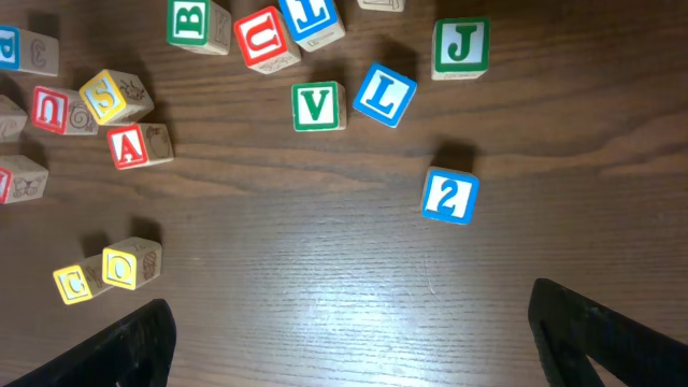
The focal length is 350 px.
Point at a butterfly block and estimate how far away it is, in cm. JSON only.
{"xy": [132, 258], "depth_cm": 26.7}
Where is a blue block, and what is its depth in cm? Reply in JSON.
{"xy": [453, 187], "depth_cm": 21.4}
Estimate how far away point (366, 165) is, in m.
0.252
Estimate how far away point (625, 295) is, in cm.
23.3
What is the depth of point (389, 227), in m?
0.256
